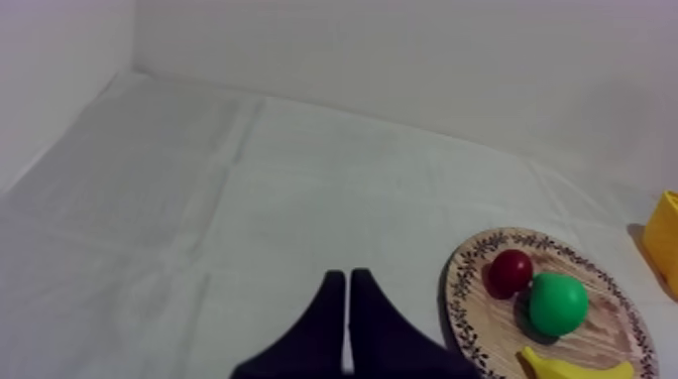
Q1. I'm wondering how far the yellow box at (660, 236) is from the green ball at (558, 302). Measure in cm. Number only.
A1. 43.3

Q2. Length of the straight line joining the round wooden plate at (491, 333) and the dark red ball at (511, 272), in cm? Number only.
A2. 7.0

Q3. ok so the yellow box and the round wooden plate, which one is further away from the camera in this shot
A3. yellow box

